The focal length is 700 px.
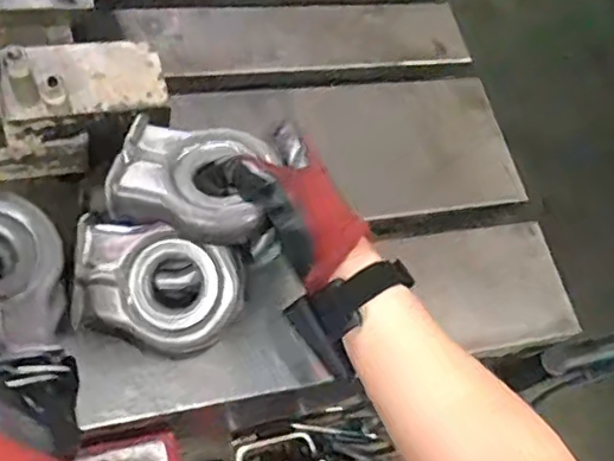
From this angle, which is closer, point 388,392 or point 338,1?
point 388,392

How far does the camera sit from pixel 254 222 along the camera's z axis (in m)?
0.506

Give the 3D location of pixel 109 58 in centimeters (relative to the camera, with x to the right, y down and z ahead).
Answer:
(-15.6, -13.6, 55.2)

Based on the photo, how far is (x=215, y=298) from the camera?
521 millimetres

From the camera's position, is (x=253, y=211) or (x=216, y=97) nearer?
(x=253, y=211)

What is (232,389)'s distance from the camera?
22.59 inches

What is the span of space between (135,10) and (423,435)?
50.4cm

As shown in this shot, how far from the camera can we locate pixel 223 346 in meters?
0.578

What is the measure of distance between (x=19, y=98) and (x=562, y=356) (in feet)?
1.762

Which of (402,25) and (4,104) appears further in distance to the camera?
(402,25)

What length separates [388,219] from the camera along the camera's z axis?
0.668 meters

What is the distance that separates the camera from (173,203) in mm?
509

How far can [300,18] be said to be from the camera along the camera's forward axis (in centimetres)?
75.7

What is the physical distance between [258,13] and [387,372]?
0.436 metres

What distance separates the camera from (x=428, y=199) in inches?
28.76

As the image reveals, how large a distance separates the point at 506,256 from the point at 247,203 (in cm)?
29.8

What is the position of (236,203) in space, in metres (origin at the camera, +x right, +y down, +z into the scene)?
(-0.052, -0.020, 0.509)

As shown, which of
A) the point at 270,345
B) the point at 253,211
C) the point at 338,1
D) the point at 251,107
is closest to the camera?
the point at 253,211

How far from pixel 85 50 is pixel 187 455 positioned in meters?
0.803

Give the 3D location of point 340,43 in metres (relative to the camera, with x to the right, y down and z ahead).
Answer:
(0.038, -0.210, 0.785)

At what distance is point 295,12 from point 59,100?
0.318 m

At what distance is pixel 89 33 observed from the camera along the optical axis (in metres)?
0.641

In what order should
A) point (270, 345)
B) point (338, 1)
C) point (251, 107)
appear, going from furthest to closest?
1. point (338, 1)
2. point (251, 107)
3. point (270, 345)
